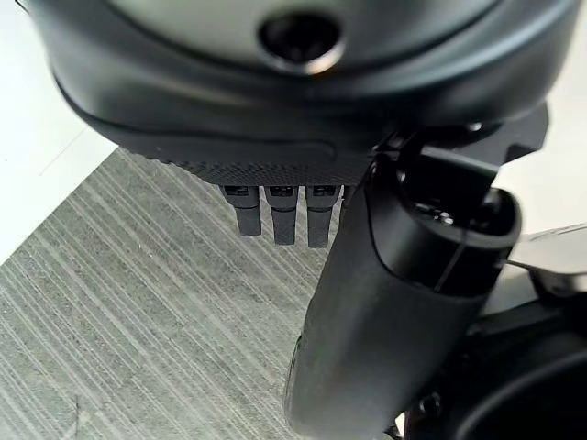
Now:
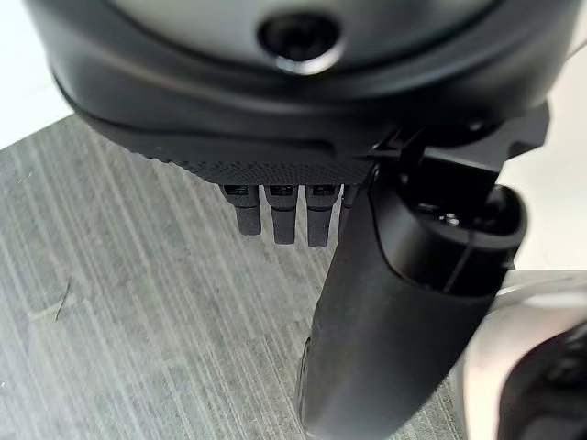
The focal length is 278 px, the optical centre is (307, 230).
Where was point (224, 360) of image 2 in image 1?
[254, 417]
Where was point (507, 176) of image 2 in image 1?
hidden
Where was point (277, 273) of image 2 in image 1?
[272, 310]
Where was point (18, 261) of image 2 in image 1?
[22, 400]
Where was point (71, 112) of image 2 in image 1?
[24, 238]
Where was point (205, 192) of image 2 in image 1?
[176, 262]
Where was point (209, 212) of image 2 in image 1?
[186, 278]
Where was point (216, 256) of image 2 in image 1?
[208, 317]
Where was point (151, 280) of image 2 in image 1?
[154, 366]
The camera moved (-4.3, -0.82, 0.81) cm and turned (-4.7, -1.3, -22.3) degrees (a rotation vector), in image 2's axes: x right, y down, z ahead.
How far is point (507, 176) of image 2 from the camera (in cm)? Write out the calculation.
Match in image 1: hidden, so can't triangulate
Estimated depth: about 50.3 cm
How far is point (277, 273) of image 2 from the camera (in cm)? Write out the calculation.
Match in image 1: (272, 310)
Lens distortion: small
With the camera's turn undone = (272, 310) rotated by (4.7, 1.3, 22.3) degrees = (256, 269)
Disparity in x = 256 - 277 = -21 px
Pixels from centre = 256 - 307 = -51 px
Depth = (focal length * move right - pixels from centre * move ahead) / disparity = (278 * (-4.3) - (-51) * 0.81) / (-21) = (-1195.4 - (-41.31)) / (-21) = -1154.09 / (-21) = 55.0 cm
